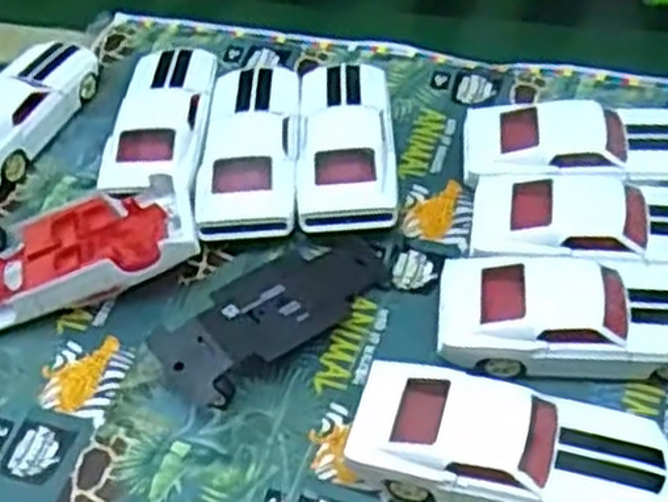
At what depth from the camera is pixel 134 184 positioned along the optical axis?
486mm

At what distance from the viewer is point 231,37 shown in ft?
2.001

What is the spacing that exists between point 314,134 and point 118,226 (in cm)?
11.5

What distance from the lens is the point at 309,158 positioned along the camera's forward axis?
48.6 centimetres

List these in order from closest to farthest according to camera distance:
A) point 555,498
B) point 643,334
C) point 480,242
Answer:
1. point 555,498
2. point 643,334
3. point 480,242

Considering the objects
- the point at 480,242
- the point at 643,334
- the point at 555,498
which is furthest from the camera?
the point at 480,242

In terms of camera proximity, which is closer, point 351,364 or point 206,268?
point 351,364

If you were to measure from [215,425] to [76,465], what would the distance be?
0.065 metres

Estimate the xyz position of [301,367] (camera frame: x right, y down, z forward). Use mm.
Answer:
(-16, 55, 435)

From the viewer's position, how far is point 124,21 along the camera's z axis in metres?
0.631

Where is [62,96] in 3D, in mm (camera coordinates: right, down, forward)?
(-166, -94, 561)

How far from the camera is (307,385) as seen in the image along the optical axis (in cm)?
43.0

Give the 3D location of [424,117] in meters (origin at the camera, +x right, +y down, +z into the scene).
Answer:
(0.054, -0.080, 0.543)

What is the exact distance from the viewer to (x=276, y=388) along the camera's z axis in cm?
43.0

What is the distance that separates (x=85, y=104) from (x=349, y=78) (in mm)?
171

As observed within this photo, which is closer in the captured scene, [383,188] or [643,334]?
[643,334]

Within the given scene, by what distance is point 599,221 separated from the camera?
1.419 ft

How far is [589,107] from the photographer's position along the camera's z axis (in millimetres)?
480

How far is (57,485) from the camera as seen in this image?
410 mm

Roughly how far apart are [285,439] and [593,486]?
13.6 cm

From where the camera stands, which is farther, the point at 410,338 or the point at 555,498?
the point at 410,338

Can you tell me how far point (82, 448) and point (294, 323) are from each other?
0.113 m

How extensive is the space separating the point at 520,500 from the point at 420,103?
0.268 m
